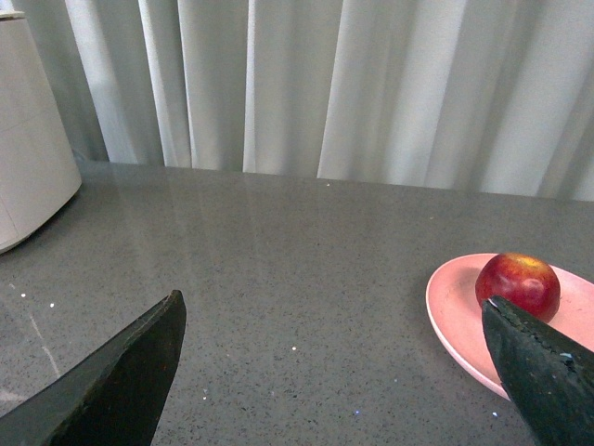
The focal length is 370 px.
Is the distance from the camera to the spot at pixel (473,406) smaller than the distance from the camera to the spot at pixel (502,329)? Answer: No.
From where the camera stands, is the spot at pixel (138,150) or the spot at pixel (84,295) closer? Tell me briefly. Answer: the spot at pixel (84,295)
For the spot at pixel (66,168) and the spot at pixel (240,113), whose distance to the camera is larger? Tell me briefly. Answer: The spot at pixel (240,113), by depth.
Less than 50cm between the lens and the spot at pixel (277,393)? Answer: Yes.
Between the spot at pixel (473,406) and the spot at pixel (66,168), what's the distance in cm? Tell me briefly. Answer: Close to 67.6cm.
